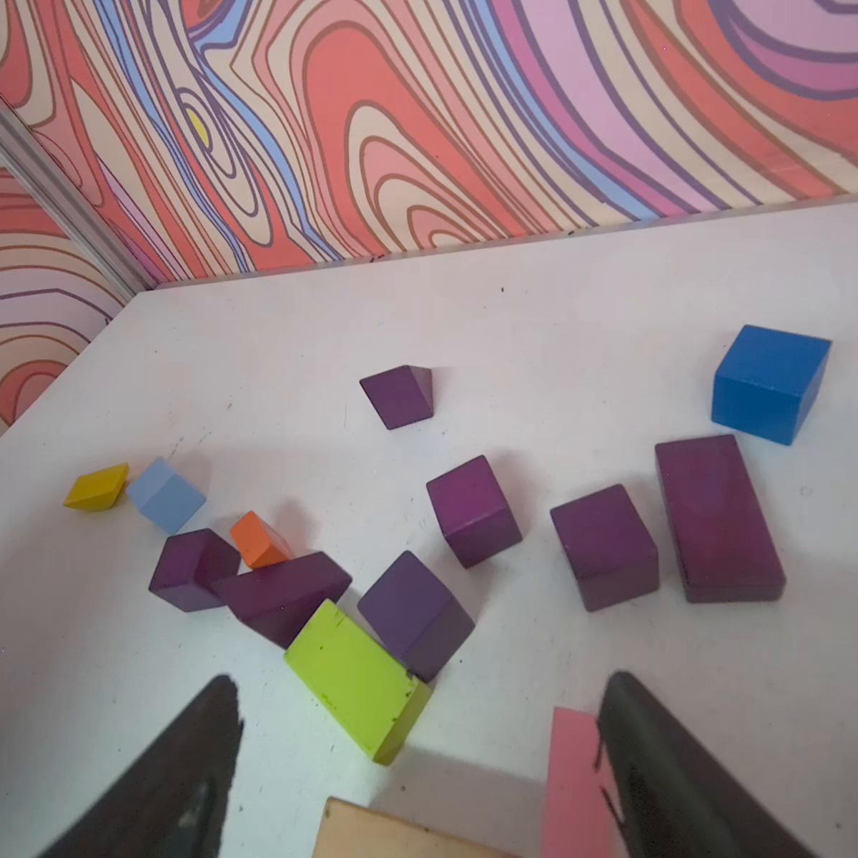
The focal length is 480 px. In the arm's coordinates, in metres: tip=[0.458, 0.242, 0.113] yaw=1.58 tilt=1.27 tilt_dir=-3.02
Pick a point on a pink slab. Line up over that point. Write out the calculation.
Pink slab: at (569, 780)
Spot straight below the gripper: (526, 804)
Offset right in the image ≈ 0.019 m
Offset up in the image ≈ 0.000 m
Image right, in the arm's axes = (cos(yaw), sin(yaw)) = (cos(1.58), sin(1.58)) = (-0.009, 1.000)
Image up, in the arm's axes = (-sin(yaw), cos(yaw)) = (-1.000, -0.009)
Move = offset right × image right + offset up × image up = 0.019 × (-0.009, 1.000) + 0.000 × (-1.000, -0.009) = (0.000, 0.019) m
Goal = tip + move = (0.458, 0.242) + (0.000, 0.019) = (0.458, 0.261) m
Distance to move = √(0.000² + 0.019²) = 0.019 m
Already lined up (within 0.02 m)? 0.019 < 0.02, so yes
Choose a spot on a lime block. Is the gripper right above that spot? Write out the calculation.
Lime block: at (353, 680)
Spot straight below the gripper: (526, 804)
Offset right in the image ≈ -0.062 m
Offset up in the image ≈ 0.040 m
Image right, in the arm's axes = (cos(yaw), sin(yaw)) = (cos(1.58), sin(1.58)) = (-0.009, 1.000)
Image up, in the arm's axes = (-sin(yaw), cos(yaw)) = (-1.000, -0.009)
Move = offset right × image right + offset up × image up = -0.062 × (-0.009, 1.000) + 0.040 × (-1.000, -0.009) = (-0.039, -0.062) m
Goal = tip + move = (0.458, 0.242) + (-0.039, -0.062) = (0.419, 0.180) m
Distance to move = √((-0.039)² + (-0.062)²) = 0.073 m
Lined up (within 0.02 m)? 0.073 ≥ 0.02, so no
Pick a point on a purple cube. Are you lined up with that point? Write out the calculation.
Purple cube: at (414, 608)
Spot straight below the gripper: (526, 804)
Offset right in the image ≈ -0.029 m
Offset up in the image ≈ 0.054 m
Image right, in the arm's axes = (cos(yaw), sin(yaw)) = (cos(1.58), sin(1.58)) = (-0.009, 1.000)
Image up, in the arm's axes = (-sin(yaw), cos(yaw)) = (-1.000, -0.009)
Move = offset right × image right + offset up × image up = -0.029 × (-0.009, 1.000) + 0.054 × (-1.000, -0.009) = (-0.054, -0.029) m
Goal = tip + move = (0.458, 0.242) + (-0.054, -0.029) = (0.404, 0.213) m
Distance to move = √((-0.054)² + (-0.029)²) = 0.061 m
Lined up (within 0.02 m)? 0.061 ≥ 0.02, so no
